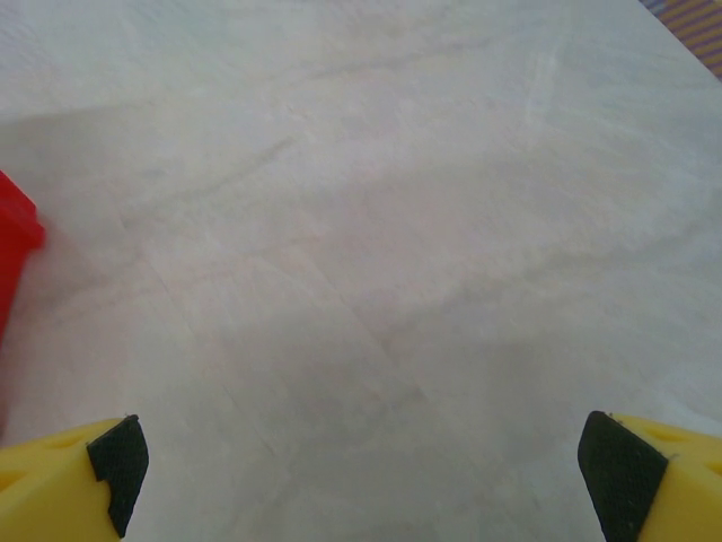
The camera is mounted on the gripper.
**Question:** what's the in-plane offset to the red bin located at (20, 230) from the tool tip's line
A rough figure will do.
**Answer:** 6 inches left, 0 inches up.

**Question:** How far must I push the gripper forward so the fingertips line up with the red bin? A rough figure will do.
**Answer:** 5 inches.

